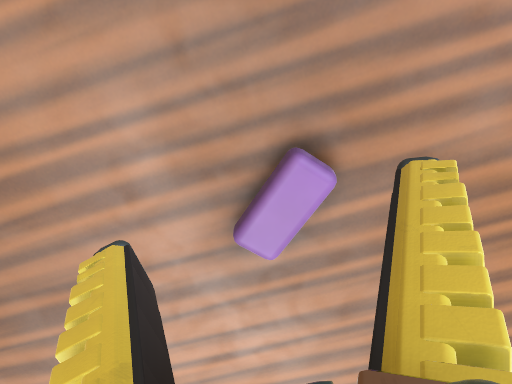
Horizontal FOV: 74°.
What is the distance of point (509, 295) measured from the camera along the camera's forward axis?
0.745ft

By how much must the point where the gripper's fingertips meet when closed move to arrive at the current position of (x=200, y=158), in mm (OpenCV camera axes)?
(-34, -34, 46)

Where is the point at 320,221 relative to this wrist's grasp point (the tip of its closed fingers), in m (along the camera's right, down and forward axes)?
(0.035, 0.001, 0.063)

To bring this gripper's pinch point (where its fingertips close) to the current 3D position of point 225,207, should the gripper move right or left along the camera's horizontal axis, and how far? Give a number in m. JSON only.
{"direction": "left", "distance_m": 0.021}

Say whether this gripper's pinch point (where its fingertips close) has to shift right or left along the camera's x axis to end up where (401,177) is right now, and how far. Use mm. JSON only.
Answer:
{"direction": "right", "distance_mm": 46}

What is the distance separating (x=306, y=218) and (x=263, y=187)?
28 millimetres

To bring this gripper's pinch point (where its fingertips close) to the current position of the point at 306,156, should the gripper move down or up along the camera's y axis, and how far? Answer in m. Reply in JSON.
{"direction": "up", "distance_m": 0.034}

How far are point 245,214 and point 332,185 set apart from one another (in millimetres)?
49

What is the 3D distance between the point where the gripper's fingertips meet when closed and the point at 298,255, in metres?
0.08

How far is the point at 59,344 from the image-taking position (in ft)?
0.30

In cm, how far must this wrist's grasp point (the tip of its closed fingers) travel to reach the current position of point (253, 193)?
5.7

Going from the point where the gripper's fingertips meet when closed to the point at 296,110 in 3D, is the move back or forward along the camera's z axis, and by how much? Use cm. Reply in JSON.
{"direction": "forward", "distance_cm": 3.5}

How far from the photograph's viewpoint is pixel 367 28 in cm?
15.8

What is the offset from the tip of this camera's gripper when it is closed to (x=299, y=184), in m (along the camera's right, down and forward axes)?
(0.019, -0.020, 0.033)

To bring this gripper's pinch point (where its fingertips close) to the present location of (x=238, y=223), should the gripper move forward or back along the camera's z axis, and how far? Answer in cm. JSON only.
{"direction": "forward", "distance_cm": 5.2}

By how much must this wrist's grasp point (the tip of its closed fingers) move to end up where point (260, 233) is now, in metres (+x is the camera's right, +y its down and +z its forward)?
(-0.001, 0.006, 0.045)

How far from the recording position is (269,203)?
177 millimetres

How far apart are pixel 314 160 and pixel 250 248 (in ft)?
0.20

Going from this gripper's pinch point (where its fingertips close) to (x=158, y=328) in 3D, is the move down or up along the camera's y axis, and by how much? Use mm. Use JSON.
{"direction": "down", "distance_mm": 30}

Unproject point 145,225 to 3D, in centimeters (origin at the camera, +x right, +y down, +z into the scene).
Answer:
(-6.6, 2.0, 20.4)
